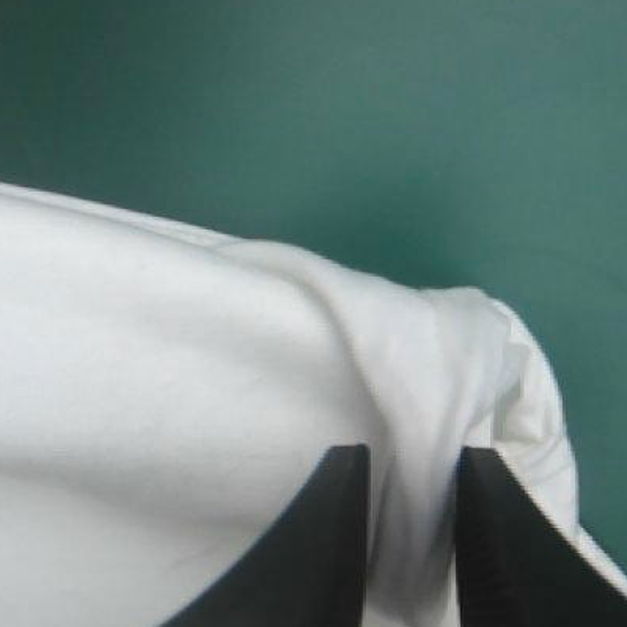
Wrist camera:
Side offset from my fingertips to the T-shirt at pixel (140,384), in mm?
left: 50 millimetres
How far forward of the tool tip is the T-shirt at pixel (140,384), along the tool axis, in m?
0.026 metres
